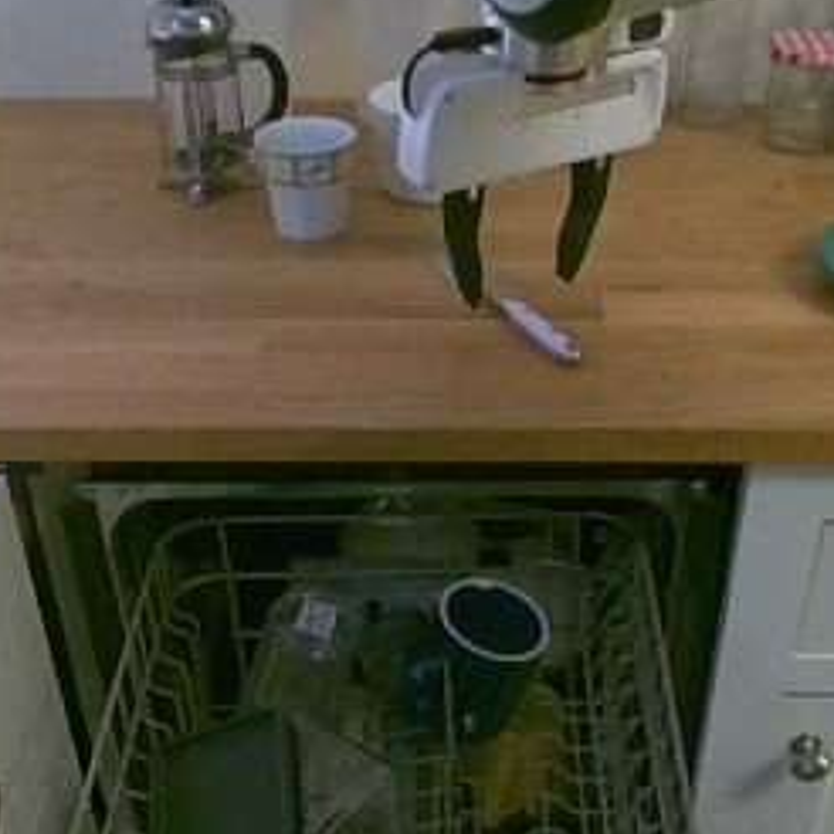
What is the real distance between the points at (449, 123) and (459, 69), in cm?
3.3
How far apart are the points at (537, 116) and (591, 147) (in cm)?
5.6
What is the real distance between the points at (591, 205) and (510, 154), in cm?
9.8
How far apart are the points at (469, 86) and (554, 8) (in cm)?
15.1
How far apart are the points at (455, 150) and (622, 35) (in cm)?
12.8
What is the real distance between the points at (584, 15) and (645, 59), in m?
0.211
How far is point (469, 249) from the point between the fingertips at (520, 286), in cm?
7.3
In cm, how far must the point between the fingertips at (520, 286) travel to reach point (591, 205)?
7.6
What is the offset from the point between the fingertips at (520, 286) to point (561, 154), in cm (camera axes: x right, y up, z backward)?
2.3, 7.3, 7.5
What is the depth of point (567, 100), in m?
0.891
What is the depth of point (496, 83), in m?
0.849
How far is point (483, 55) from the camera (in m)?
0.850
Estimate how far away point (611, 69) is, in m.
0.880
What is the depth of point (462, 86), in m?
0.838
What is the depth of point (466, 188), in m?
0.894
